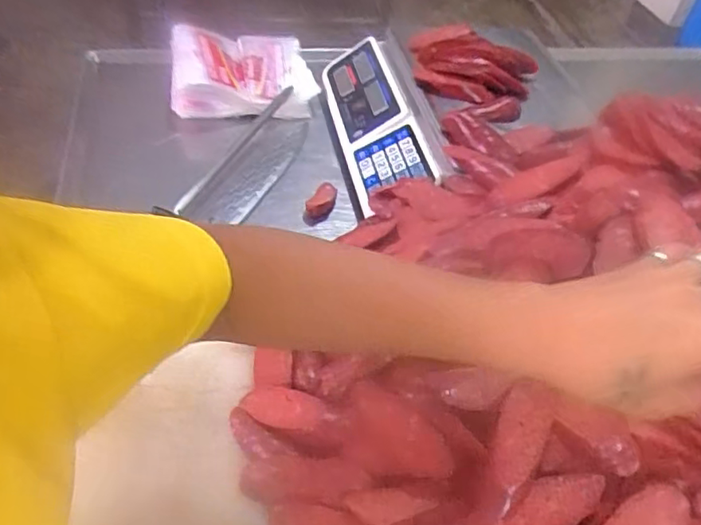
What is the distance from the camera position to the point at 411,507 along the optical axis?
42.9cm

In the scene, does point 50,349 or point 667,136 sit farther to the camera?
point 667,136

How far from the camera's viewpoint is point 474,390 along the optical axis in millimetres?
436

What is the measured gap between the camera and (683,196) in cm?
48.6

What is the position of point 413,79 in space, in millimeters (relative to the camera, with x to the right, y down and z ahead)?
(80, -231, 772)

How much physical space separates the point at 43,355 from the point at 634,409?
274 millimetres

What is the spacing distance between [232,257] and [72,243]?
0.321 feet

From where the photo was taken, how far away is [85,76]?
892mm

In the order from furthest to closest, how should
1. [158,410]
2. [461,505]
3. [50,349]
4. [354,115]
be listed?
[354,115]
[158,410]
[461,505]
[50,349]

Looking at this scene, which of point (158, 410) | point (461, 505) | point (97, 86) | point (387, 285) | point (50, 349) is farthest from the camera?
point (97, 86)

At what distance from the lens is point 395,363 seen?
1.645ft

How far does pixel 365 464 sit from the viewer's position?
1.485 ft

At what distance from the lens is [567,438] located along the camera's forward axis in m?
0.416

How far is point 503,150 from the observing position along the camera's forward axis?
0.677 meters

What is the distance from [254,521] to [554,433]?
8.77 inches

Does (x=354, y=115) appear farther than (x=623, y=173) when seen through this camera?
Yes

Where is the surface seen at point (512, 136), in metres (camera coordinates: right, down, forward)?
(0.178, -0.138, 0.672)

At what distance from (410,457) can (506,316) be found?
0.183 m

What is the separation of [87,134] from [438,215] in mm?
567

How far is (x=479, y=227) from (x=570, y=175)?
3.92 inches

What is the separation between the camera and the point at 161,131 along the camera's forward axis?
2.739 feet

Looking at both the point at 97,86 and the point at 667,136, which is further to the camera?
the point at 97,86

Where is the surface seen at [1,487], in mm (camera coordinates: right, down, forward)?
(-131, 85, 231)
